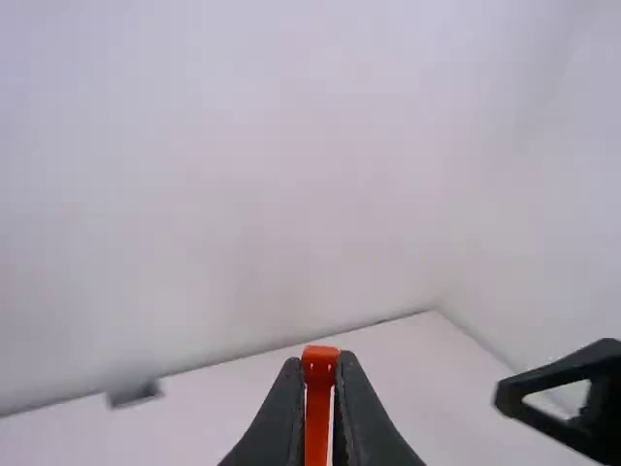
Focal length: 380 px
<question>Estimate the real-world distance between the spot at (35,194) and the spot at (66,280). (Unit: centimeters)</question>
<answer>10.1 cm</answer>
<question>Estimate the real-world distance between the spot at (307,294) and the spot at (120,134). (Unit: centimeters)</question>
<answer>39.8 cm</answer>
<question>Estimate the real-world distance between the spot at (354,294) and the spot at (215,106). (Unit: centimeters)</question>
<answer>47.3 cm</answer>
<question>Is distance camera to the spot at (215,106) smaller than 20 cm?</question>
<answer>Nope</answer>
<question>Tell me the distance between the camera and the spot at (35,194). (Unit: centimeters)</question>
<answer>34.0 cm</answer>
<question>what is distance of the spot at (120,134) to the camera
(Unit: centimeters)</question>
<answer>35.9 cm</answer>
<question>farther from camera: the spot at (307,294) than the spot at (229,133)?</question>
<answer>Yep</answer>
<question>The spot at (354,294) or the spot at (66,280), farther from camera?</question>
<answer>The spot at (354,294)</answer>
